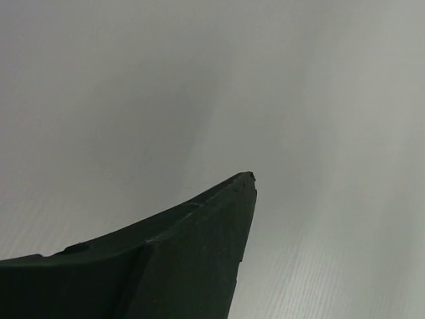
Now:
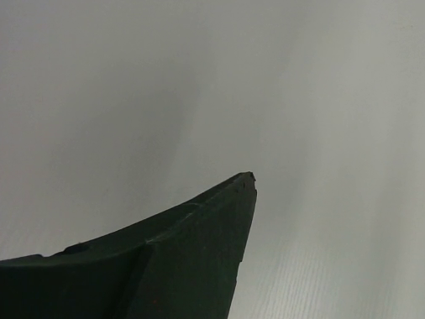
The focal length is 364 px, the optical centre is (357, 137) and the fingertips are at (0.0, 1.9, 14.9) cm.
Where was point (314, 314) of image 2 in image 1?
[329, 310]
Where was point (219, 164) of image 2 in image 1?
[235, 162]
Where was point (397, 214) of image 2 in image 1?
[411, 215]
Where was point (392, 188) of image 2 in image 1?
[407, 190]
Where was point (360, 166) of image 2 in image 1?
[376, 167]
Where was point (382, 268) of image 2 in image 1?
[396, 267]
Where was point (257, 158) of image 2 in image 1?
[272, 157]
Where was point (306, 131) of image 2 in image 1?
[322, 131]
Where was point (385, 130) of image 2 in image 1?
[403, 132]
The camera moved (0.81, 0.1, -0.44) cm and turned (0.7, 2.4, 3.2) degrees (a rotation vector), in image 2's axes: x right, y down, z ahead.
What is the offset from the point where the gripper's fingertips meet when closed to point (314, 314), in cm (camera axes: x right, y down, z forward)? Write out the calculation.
Same point in image 1: (329, 310)
Lens distortion: small
With the camera's turn undone = (329, 310) rotated by (-0.7, -2.4, -3.2) degrees = (323, 318)
Disparity in x = 323 − 314 = 9 px, too small to triangulate
Depth ≈ 30.4 cm
Right of the camera = (x − centre x) × depth / focal length = (314 − 357) × 30.4 / 364 = -3.6 cm
Down from the camera = (y − centre y) × depth / focal length = (314 − 137) × 30.4 / 364 = 14.8 cm
Offset = (right, down, depth) − fingertips = (-3.6, 14.8, 30.4) − (0.0, 1.9, 14.9) = (-3.6, 12.9, 15.5) cm
If I closed now, would that point be between the fingertips? no
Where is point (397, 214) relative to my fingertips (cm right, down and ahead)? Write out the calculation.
Same point in image 1: (411, 215)
Lens distortion: small
With the camera's turn undone = (411, 215) rotated by (-0.7, -2.4, -3.2) degrees = (400, 217)
Disparity in x = 400 − 397 = 3 px, too small to triangulate
Depth ≈ 36.9 cm
Right of the camera = (x − centre x) × depth / focal length = (397 − 357) × 36.9 / 364 = 4.1 cm
Down from the camera = (y − centre y) × depth / focal length = (214 − 137) × 36.9 / 364 = 7.8 cm
Offset = (right, down, depth) − fingertips = (4.1, 7.8, 36.9) − (0.0, 1.9, 14.9) = (4.1, 5.9, 22.0) cm
If I closed now, would that point be between the fingertips? no
